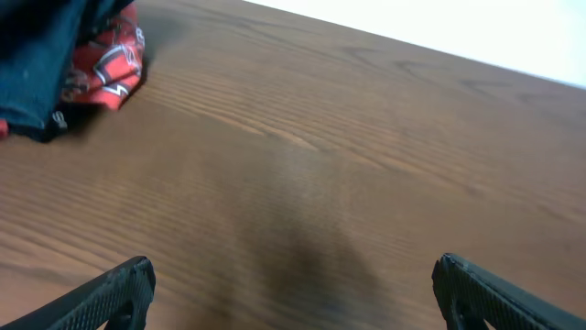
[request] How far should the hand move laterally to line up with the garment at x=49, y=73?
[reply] 19.7 cm to the left.
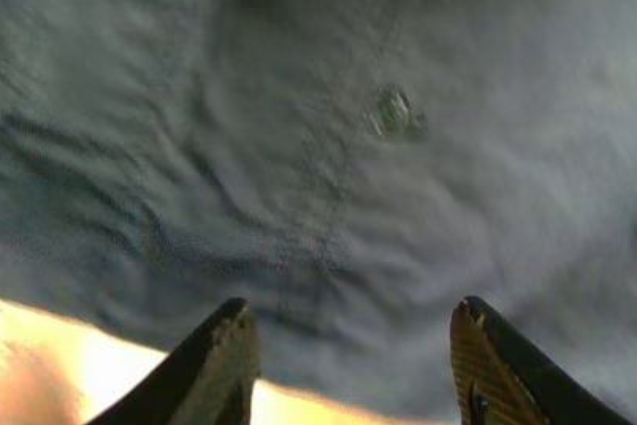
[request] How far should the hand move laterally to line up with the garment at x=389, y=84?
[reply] 1.4 cm to the right.
